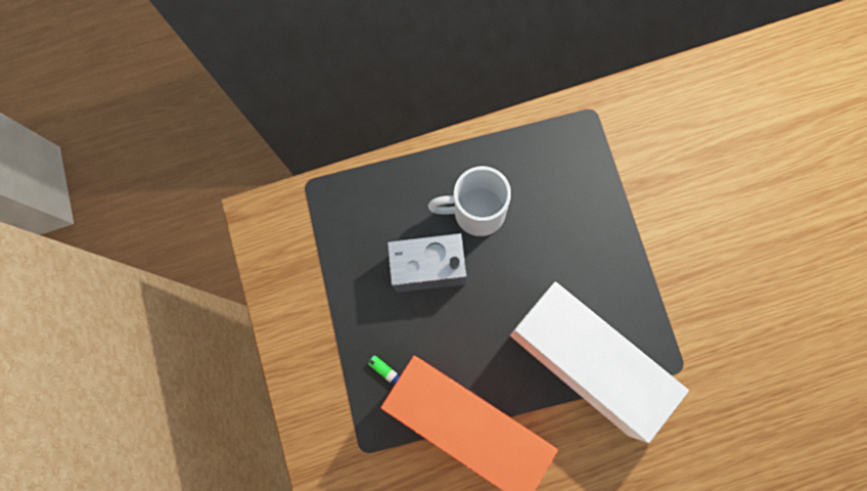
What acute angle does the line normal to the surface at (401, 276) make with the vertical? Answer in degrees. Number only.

0

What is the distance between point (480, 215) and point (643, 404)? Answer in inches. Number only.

13.1

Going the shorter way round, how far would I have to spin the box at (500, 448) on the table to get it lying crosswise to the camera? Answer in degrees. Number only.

33

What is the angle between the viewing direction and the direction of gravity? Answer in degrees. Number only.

13

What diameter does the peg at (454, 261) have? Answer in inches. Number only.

0.5

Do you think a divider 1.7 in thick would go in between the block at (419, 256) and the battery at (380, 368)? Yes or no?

Yes

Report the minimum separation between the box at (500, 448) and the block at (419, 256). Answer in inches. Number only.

3.8

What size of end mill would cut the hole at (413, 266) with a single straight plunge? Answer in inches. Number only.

0.7

